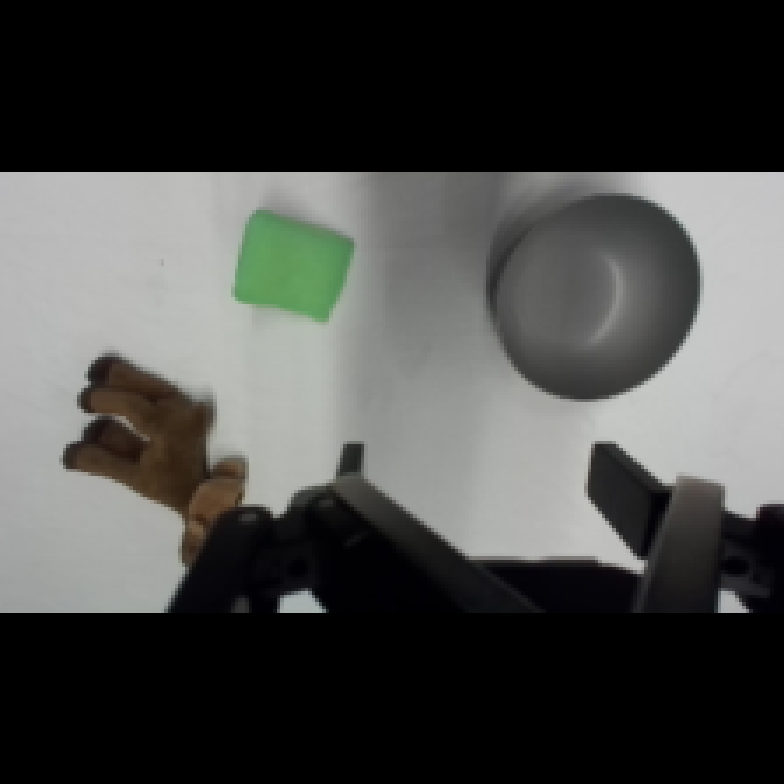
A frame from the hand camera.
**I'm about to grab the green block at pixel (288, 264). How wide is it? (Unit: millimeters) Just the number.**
93

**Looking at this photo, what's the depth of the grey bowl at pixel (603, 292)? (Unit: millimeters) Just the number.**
417

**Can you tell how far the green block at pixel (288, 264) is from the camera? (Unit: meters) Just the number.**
0.370

